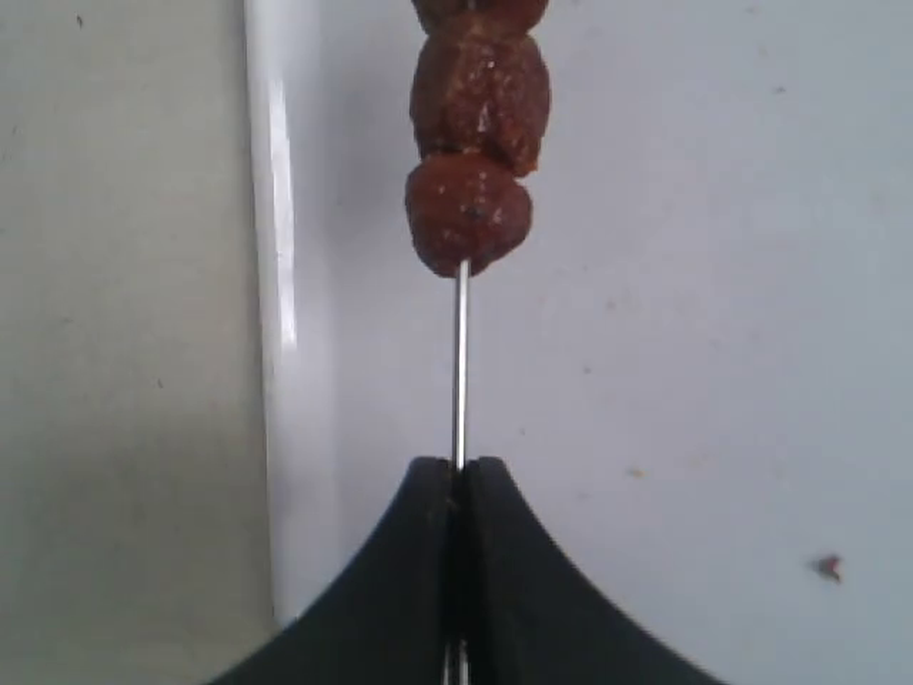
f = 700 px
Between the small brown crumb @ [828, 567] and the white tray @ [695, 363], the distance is 0.05 m.
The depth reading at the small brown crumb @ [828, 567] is 0.14 m.
